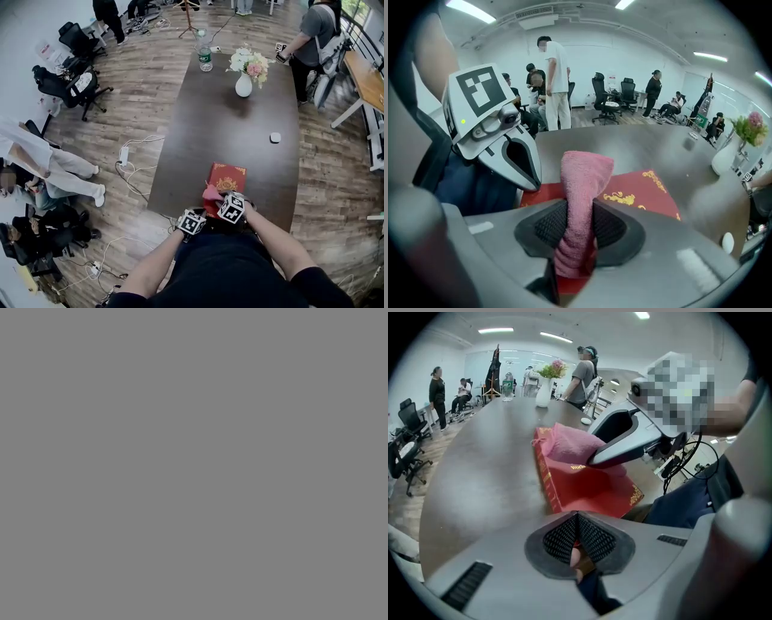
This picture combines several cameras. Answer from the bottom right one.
What's the distance from my viewpoint to the spot at (545, 394) in cm?
Measured from the camera, the spot at (545, 394) is 49.9 cm away.
What's the distance from my viewpoint to the book @ (589, 487) in cm?
Measured from the camera, the book @ (589, 487) is 14.8 cm away.
What's the distance from my viewpoint to the spot at (517, 426) in cm?
Measured from the camera, the spot at (517, 426) is 28.9 cm away.
What's the distance from my viewpoint to the cloth @ (567, 443) in cm?
Measured from the camera, the cloth @ (567, 443) is 9.4 cm away.
What's the distance from my viewpoint to the spot at (557, 501) in cm?
Measured from the camera, the spot at (557, 501) is 11.6 cm away.
What's the distance from my viewpoint to the spot at (647, 483) in cm?
Measured from the camera, the spot at (647, 483) is 30.6 cm away.
From where the camera stands, is the spot at (594, 534) or the spot at (521, 391) closer?
Checking the spot at (594, 534) against the spot at (521, 391), the one with less depth is the spot at (594, 534).
Are the camera and the spot at (583, 520) separated by more than 23 cm? Yes or no?
no
